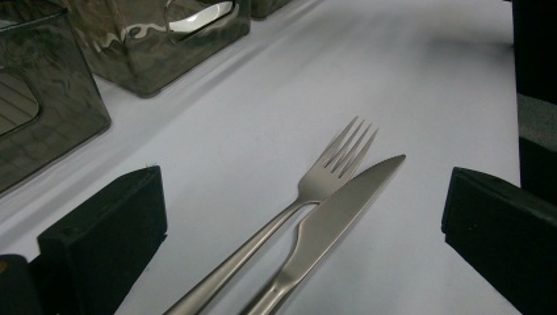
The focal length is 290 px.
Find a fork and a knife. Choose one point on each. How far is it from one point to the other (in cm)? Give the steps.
Fork: at (331, 171), depth ≈ 18.5 cm
Knife: at (322, 227), depth ≈ 15.6 cm
Difference in the image plane ≈ 3.1 cm
Depth difference = 18.5 - 15.6 = 2.9 cm
Straight-line distance = sqrt(difference in the image plane^2 + depth difference^2) = sqrt(3.1^2 + 2.9^2) = 4.2 cm
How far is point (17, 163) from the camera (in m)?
0.154
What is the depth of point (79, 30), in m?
0.201
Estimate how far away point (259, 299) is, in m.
0.129
